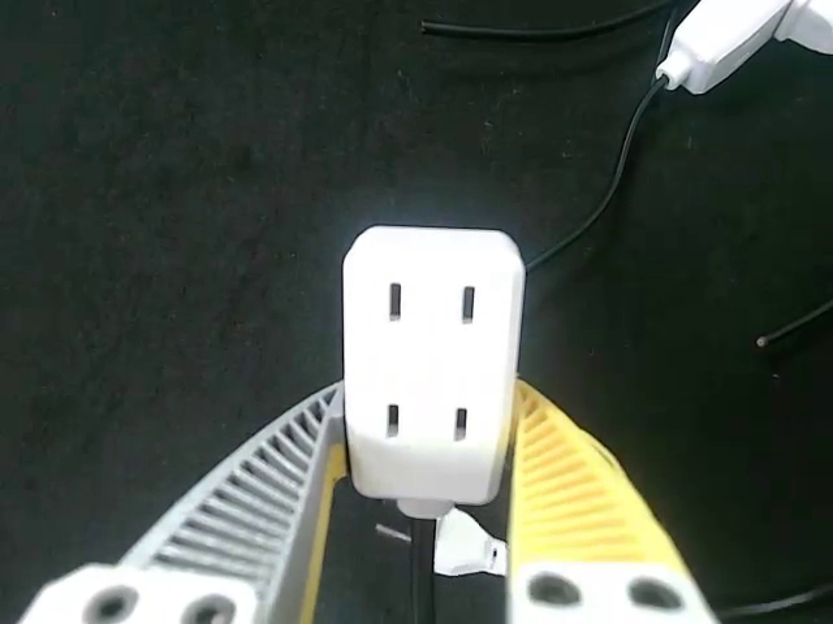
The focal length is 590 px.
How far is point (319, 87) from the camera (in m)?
0.25
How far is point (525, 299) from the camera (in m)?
0.21
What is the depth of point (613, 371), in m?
0.20
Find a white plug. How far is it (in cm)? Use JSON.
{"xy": [432, 295], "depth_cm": 10.4}
